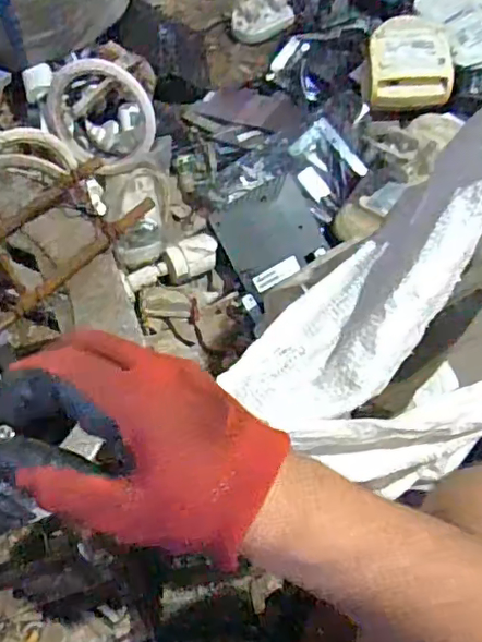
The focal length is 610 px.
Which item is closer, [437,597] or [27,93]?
[437,597]

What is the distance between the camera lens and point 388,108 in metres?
1.000

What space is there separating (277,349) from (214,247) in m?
0.472

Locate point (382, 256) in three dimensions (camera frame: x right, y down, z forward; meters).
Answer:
(0.130, -0.057, 0.605)

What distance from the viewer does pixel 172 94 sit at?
1.126m

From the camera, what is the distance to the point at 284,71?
116.8 centimetres

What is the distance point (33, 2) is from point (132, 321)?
620 millimetres

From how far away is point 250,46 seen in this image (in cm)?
122.2

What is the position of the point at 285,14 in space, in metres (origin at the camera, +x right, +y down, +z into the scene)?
(0.073, -0.555, 1.208)

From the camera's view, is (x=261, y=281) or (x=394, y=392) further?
(x=261, y=281)

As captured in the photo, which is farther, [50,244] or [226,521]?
[50,244]

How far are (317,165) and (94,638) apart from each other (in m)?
0.773

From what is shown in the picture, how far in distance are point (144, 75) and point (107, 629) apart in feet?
2.779

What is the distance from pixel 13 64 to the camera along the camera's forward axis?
96.7 cm

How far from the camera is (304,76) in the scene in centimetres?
115.7

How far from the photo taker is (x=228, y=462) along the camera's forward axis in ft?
0.833

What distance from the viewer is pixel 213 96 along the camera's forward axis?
3.726 feet

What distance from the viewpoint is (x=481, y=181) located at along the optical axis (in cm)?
53.2

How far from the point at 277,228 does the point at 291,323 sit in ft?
1.431

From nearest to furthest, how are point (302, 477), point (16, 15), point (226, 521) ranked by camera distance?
1. point (226, 521)
2. point (302, 477)
3. point (16, 15)

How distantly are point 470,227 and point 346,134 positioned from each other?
1.744 feet

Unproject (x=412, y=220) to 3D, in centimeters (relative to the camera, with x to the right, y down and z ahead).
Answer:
(15.5, -8.9, 60.0)

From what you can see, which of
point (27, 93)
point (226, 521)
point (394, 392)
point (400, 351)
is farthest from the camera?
point (27, 93)
